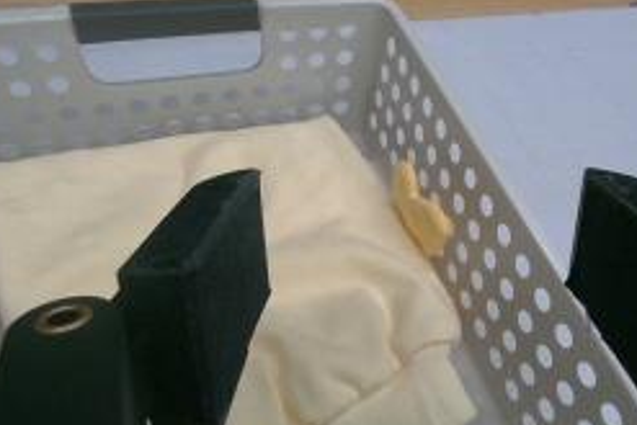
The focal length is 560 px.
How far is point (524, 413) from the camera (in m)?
0.224
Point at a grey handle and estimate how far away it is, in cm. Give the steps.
Position in the image: (132, 21)
Edge pixels: (74, 24), (259, 14)
Span in the image = √((259 − 74)² + (24 − 14)²) = 185 px
Real span ≈ 7.7 cm
Depth = focal length × real span ÷ span in the image = 560 × 7.7 ÷ 185 = 23.3 cm
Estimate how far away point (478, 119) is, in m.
0.362
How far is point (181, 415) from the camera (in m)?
0.080
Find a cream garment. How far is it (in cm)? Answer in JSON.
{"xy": [352, 405], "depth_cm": 18.0}
